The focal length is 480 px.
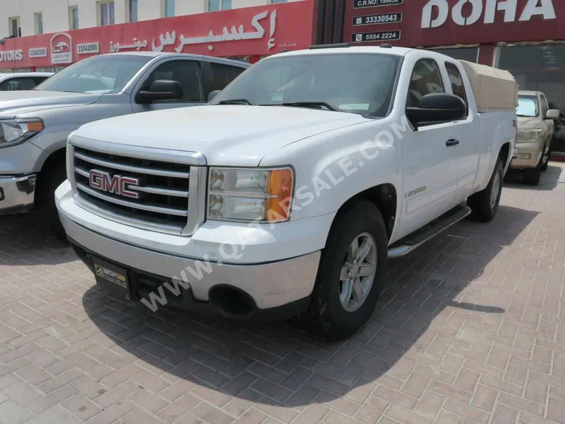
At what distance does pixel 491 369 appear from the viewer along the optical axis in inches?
112

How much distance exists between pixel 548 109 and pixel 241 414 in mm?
11548

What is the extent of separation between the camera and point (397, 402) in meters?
2.50

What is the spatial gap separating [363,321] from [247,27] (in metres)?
15.5

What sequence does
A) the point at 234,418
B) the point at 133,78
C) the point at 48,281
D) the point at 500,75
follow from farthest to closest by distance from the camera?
the point at 500,75 > the point at 133,78 > the point at 48,281 > the point at 234,418

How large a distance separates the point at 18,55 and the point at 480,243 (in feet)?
94.8

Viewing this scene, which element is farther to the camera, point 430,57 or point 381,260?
point 430,57

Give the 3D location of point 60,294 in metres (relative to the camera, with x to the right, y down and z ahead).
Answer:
(-1.70, 0.63, 3.62)

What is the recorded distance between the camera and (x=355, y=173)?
108 inches

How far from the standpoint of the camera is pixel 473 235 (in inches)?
223

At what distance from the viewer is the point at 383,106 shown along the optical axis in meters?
3.33

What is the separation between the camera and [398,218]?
3.38 m

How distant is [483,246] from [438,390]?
9.98 feet

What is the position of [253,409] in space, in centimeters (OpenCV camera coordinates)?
(-15, 100, 242)

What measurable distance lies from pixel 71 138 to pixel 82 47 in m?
22.6

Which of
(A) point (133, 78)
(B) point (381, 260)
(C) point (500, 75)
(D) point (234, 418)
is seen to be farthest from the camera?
(C) point (500, 75)

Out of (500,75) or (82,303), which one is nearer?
(82,303)

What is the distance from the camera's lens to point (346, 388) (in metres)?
2.61

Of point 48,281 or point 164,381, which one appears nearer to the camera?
point 164,381

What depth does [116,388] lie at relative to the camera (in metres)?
2.54

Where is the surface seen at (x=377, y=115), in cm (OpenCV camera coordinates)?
(65, -66, 325)

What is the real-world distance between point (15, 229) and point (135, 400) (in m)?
3.59

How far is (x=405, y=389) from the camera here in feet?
8.58
